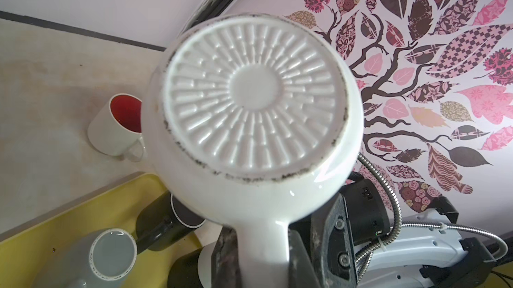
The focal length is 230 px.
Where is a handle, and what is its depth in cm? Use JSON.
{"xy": [263, 248], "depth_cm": 7.0}
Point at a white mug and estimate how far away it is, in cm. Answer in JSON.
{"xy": [114, 129], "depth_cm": 39.6}
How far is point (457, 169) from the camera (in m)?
0.636
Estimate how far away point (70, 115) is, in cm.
41.8
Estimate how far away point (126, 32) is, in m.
0.687
